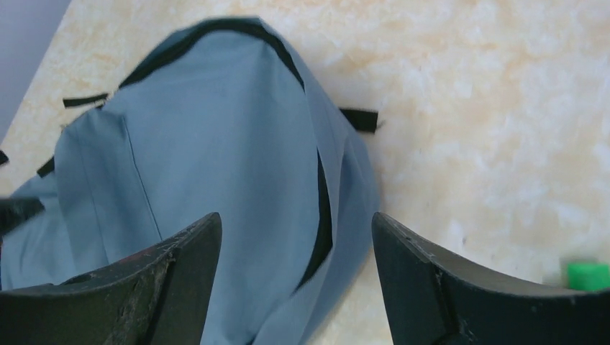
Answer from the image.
**The bag at pixel (216, 144) is how far from the camera?**
It's 27.0 centimeters away.

**Give me the direct distance from the point at (177, 313) to the bag at pixel (216, 144).**
About 19.3 centimeters, straight-line.

**distance from the point at (160, 296) to the point at (456, 72)?**
I'd say 33.2 centimeters.

**Taking the point at (177, 313) as the reference, how far behind it is the point at (552, 62) in depth?**
Roughly 19.6 centimeters farther from the camera.

**Give me the depth of the point at (160, 296).**
That's 8.3 centimeters.

**Which of the point at (349, 52) and the point at (257, 162) is at the greater distance from the camera?**
The point at (349, 52), it's more distant.

**please estimate depth for the point at (528, 42)**
Its depth is about 30.0 centimeters.

